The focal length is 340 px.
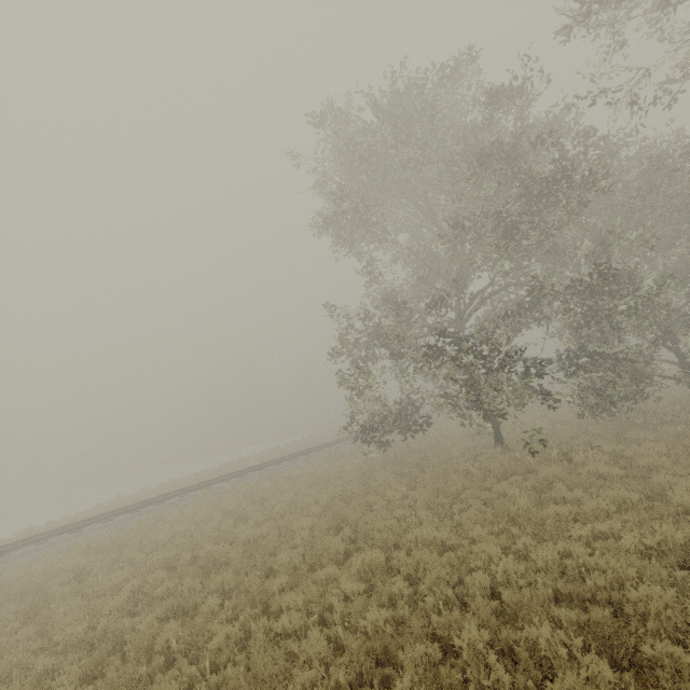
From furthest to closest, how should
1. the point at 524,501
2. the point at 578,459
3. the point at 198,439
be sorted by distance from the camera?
the point at 198,439 > the point at 578,459 > the point at 524,501

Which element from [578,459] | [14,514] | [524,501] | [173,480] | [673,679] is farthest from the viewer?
[14,514]

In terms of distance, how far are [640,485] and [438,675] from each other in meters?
7.02

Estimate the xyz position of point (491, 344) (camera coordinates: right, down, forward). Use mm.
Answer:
(4350, -16, 10273)

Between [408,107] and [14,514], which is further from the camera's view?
[14,514]

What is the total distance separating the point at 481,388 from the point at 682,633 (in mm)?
6732

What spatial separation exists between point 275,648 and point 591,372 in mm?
12314

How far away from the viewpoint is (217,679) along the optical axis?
5.34m

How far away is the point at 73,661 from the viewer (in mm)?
6512

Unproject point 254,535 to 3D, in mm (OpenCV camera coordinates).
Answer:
(-2828, 5977, 10836)

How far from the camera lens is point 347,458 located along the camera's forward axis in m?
22.6

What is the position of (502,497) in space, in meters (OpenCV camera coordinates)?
(4.41, 4.26, 9.63)

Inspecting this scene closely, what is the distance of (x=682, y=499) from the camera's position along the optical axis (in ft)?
22.5

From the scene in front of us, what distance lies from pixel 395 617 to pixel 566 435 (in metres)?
12.4

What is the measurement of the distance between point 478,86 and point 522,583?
17722 mm

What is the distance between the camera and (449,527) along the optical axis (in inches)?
346

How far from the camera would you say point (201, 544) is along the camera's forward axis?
10664 millimetres

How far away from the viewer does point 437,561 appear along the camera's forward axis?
21.8ft

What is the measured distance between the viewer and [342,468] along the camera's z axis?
63.0ft

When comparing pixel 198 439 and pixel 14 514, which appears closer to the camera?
pixel 14 514

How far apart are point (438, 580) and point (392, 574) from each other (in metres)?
1.03

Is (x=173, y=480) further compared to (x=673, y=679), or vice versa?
(x=173, y=480)

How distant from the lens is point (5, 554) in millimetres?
14656
